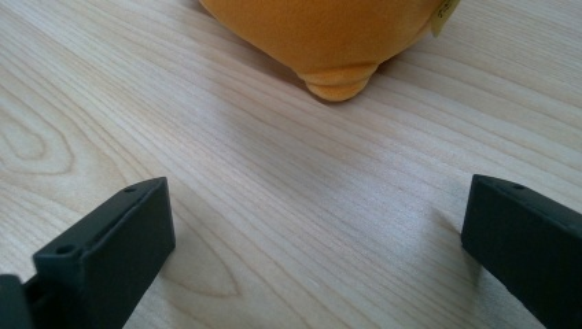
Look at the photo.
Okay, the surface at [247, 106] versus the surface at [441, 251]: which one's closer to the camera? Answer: Between the surface at [441, 251] and the surface at [247, 106], the nearer to the camera turns out to be the surface at [441, 251].
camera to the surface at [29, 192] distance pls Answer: From the lens, the surface at [29, 192] is about 10.6 centimetres away.
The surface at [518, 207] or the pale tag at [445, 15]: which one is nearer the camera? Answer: The nearer to the camera, of the surface at [518, 207] and the pale tag at [445, 15], is the surface at [518, 207].
